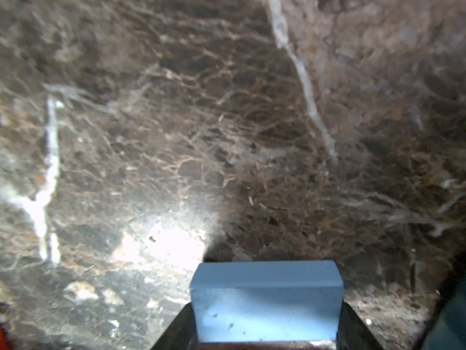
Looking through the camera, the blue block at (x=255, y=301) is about 84 mm away.
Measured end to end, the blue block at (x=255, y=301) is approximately 60 mm.
